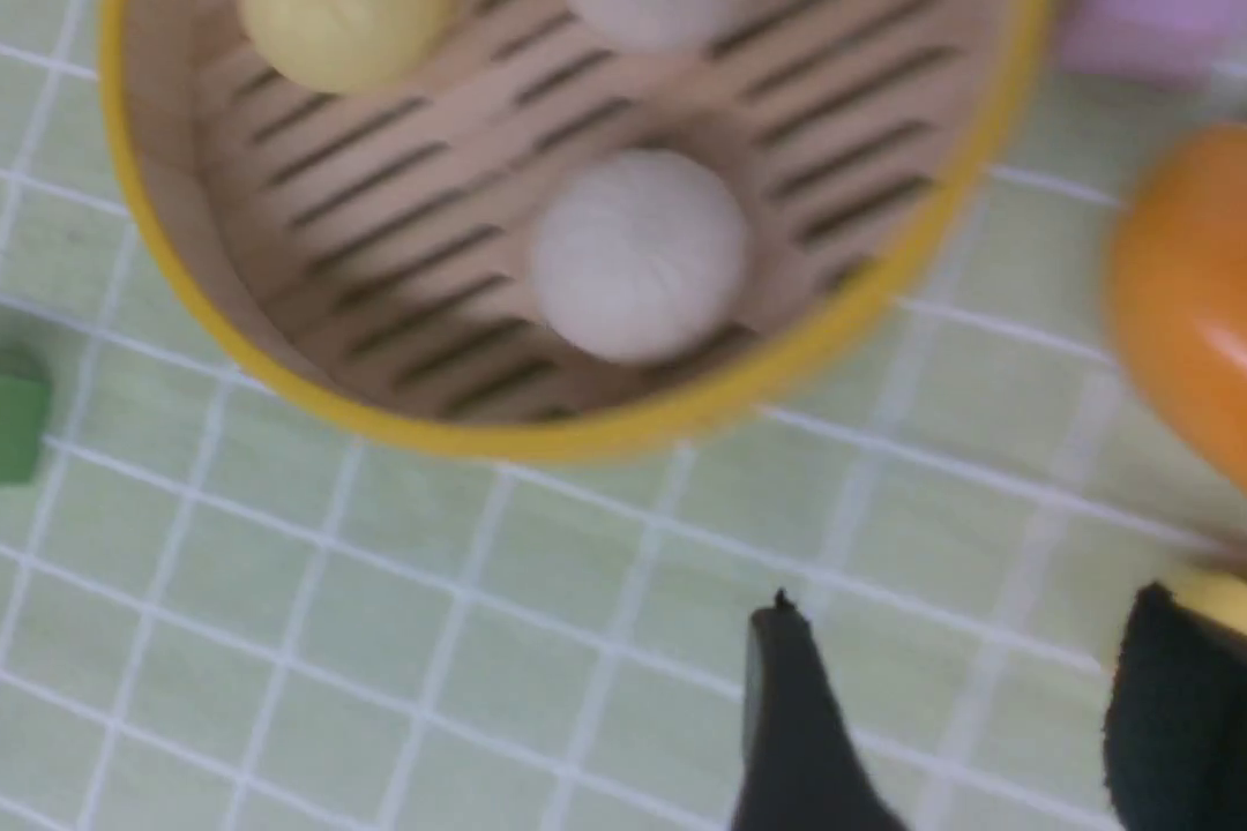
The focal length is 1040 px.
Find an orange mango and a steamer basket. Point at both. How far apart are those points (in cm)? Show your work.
Orange mango: at (1187, 286), depth: about 23.0 cm
Steamer basket: at (335, 211), depth: about 29.7 cm
Offset in the image plane: about 20.2 cm
Depth offset = 29.7 - 23.0 = 6.7 cm
Total distance = sqrt(offset in the image plane^2 + depth offset^2) = sqrt(20.2^2 + 6.7^2) = 21.3 cm
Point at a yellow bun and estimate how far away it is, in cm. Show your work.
Position in the image: (340, 44)
Edge pixels: (255, 46), (433, 46)
Apparent size = 433 - 255 = 178 px
Real size: about 4.5 cm
Depth = focal length * real size / apparent size = 1040 * 4.5 / 178 = 26.3 cm
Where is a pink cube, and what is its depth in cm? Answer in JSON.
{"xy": [1156, 42], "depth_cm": 24.4}
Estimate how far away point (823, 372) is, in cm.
29.2
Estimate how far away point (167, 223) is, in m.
0.28
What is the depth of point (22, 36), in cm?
37.0
